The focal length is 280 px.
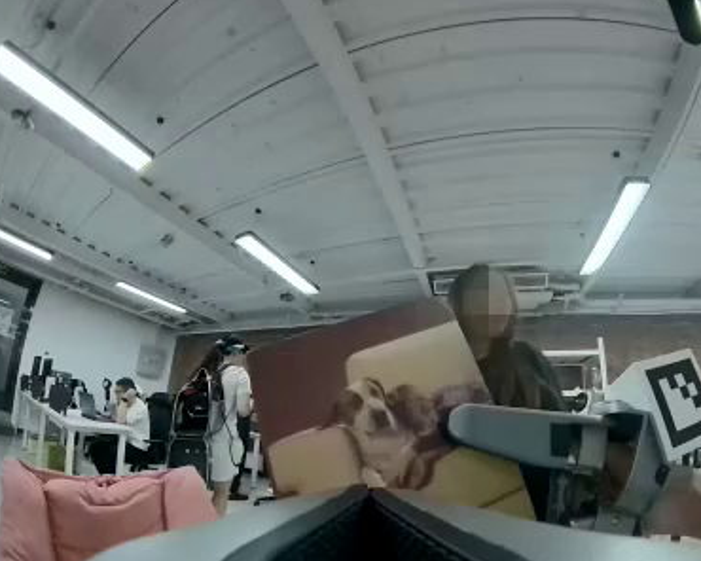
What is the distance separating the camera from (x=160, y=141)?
2022 millimetres

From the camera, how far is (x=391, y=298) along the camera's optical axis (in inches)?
171.04

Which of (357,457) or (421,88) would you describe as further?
(421,88)

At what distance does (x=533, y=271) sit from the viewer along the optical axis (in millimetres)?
2983

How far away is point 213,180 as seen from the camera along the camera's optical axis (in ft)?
8.07

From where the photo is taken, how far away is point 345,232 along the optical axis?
9.993 ft

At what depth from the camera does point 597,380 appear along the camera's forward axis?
7.537 ft

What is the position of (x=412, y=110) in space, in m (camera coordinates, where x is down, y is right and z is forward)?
(-1.114, 0.380, 1.787)

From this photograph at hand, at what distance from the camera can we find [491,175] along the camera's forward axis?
2145 mm

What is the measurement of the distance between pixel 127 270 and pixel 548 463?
517.7 cm

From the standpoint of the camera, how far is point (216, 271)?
4.01 meters

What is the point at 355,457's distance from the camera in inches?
5.83

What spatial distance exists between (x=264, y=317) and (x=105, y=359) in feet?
9.91

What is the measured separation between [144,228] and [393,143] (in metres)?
2.91

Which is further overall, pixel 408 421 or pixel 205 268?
pixel 205 268

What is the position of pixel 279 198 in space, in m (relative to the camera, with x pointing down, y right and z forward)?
(-0.770, -0.648, 2.657)

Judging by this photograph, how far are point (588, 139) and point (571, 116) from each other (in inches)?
9.99

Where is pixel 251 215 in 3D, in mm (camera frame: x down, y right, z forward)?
(-681, -997, 2890)

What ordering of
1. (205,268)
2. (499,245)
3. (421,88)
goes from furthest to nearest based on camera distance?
1. (205,268)
2. (499,245)
3. (421,88)

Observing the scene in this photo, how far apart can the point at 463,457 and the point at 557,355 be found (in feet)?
11.16

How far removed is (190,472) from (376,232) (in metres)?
2.63

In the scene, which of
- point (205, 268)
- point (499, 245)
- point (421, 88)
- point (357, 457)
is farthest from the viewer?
point (205, 268)

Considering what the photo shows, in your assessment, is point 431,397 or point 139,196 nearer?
point 431,397
